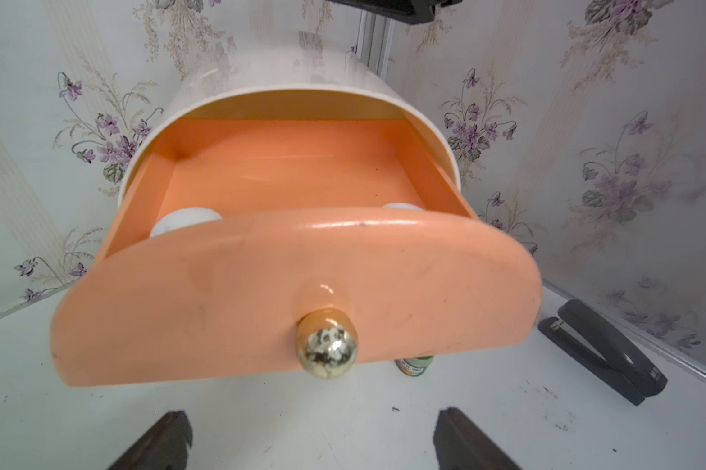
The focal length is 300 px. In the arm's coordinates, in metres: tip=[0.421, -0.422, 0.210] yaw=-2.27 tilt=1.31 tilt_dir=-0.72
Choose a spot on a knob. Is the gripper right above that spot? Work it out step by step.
Knob: at (325, 349)
Going straight down, the gripper lands: below the picture
Error right in the picture ≈ 0.004 m
Error up in the picture ≈ 0.017 m
Picture right, in the arm's axes = (cos(yaw), sin(yaw)) = (cos(-2.27), sin(-2.27)) = (-0.644, -0.765)
Picture up, in the arm's axes = (-sin(yaw), cos(yaw)) = (0.765, -0.644)
Move = error right × picture right + error up × picture up = 0.004 × (-0.644, -0.765) + 0.017 × (0.765, -0.644) = (0.010, -0.014) m
Target = tip + move = (0.421, -0.422) + (0.010, -0.014) = (0.431, -0.436) m
Length of the move = √(0.010² + (-0.014)²) = 0.017 m
Lined up (within 0.02 m)? 0.017 < 0.02, so yes
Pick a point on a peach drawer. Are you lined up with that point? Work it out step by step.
Peach drawer: at (300, 284)
Going straight down, the gripper lands: below the picture
Error right in the picture ≈ -0.006 m
Error up in the picture ≈ 0.029 m
Picture right, in the arm's axes = (cos(yaw), sin(yaw)) = (cos(-2.27), sin(-2.27)) = (-0.644, -0.765)
Picture up, in the arm's axes = (-sin(yaw), cos(yaw)) = (0.765, -0.644)
Move = error right × picture right + error up × picture up = -0.006 × (-0.644, -0.765) + 0.029 × (0.765, -0.644) = (0.026, -0.014) m
Target = tip + move = (0.421, -0.422) + (0.026, -0.014) = (0.447, -0.436) m
Length of the move = √(0.026² + (-0.014)²) = 0.030 m
Lined up (within 0.02 m)? 0.030 ≥ 0.02, so no
